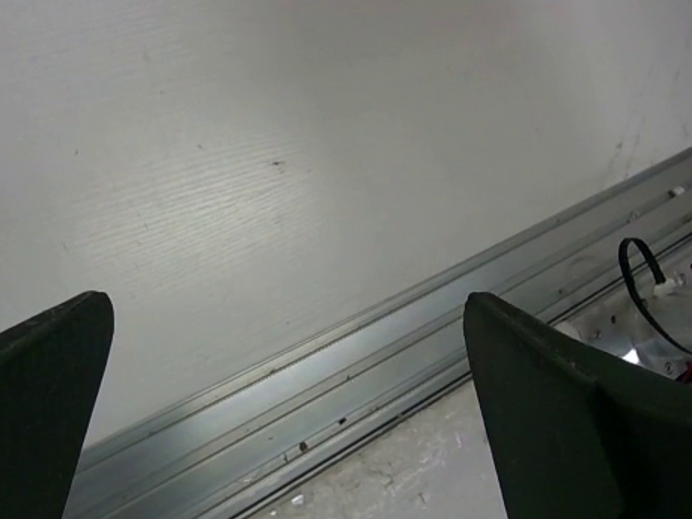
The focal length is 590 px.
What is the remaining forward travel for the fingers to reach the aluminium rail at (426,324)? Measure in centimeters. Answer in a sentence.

The gripper's remaining advance to be level with the aluminium rail at (426,324) is 14.0 cm.

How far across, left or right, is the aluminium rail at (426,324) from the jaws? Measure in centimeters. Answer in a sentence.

Measured sideways from the fingers, the position of the aluminium rail at (426,324) is 9.1 cm right.

